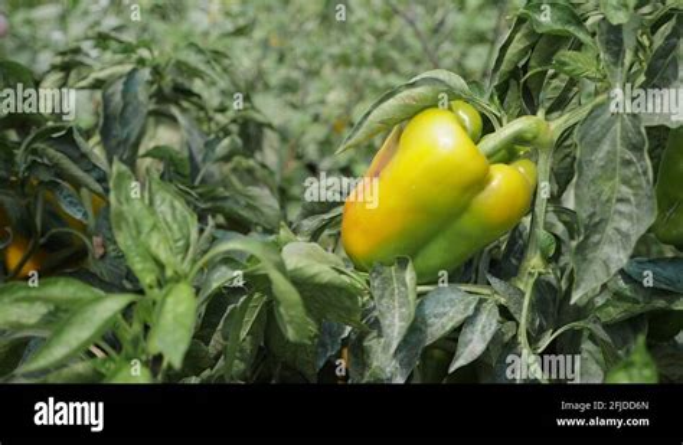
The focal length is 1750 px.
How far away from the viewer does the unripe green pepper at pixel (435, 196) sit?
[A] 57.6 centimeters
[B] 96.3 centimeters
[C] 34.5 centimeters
[B]

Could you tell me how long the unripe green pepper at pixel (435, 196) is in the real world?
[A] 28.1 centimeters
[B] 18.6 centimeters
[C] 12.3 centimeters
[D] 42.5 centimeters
[C]

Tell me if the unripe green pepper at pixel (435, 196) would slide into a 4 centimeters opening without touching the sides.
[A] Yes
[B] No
[B]

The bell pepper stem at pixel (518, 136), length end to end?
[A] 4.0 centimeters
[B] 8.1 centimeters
[A]

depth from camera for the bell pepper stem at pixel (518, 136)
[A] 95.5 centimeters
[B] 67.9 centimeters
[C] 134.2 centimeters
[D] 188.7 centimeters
[A]

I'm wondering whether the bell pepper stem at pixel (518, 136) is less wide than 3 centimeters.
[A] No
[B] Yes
[B]

